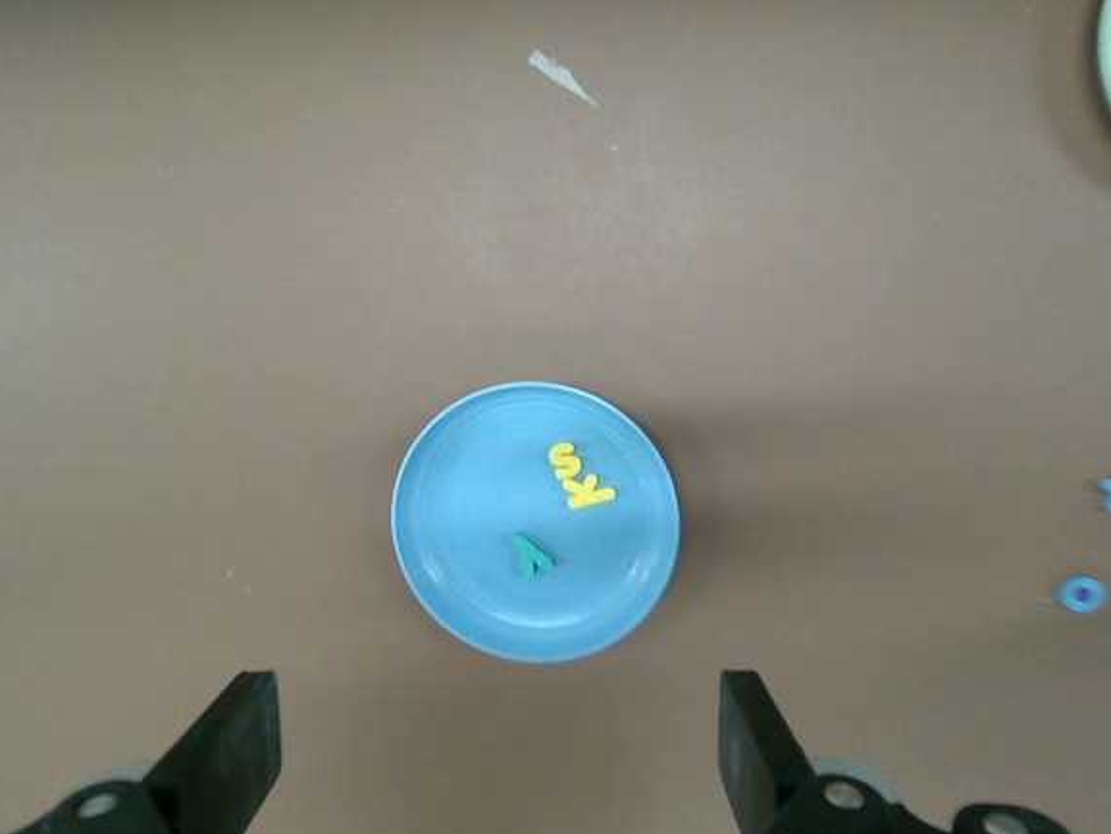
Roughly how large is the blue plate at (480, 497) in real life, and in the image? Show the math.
Real size ≈ 19.6 cm
Edge pixels: (391, 521), (678, 521)
Size in pixels = 678 - 391 = 287 px
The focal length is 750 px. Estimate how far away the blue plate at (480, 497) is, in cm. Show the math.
Distance from the camera = focal length · real size / size in pixels = 750 · 19.6 / 287 = 51.2 cm
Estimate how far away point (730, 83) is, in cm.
47.9
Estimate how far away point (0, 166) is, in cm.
52.8
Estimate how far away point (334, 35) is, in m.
0.496
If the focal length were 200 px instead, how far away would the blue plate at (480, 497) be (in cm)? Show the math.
Distance from the camera = focal length · real size / size in pixels = 200 · 19.6 / 287 = 13.7 cm
